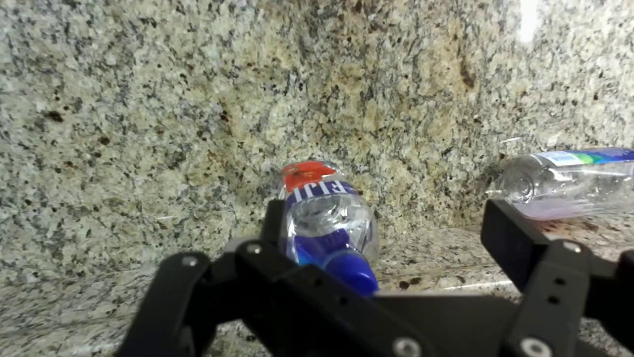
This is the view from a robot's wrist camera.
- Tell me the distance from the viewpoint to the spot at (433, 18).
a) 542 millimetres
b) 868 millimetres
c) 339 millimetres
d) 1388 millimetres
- c)
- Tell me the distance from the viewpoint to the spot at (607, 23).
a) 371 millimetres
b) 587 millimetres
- a)
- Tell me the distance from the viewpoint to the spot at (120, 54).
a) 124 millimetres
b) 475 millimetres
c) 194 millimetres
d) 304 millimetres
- d)
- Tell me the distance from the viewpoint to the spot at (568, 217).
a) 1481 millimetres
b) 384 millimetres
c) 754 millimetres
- b)
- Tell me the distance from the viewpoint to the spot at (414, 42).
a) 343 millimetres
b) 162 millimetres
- a)
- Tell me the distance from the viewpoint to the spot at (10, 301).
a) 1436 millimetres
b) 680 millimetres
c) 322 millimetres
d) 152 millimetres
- c)
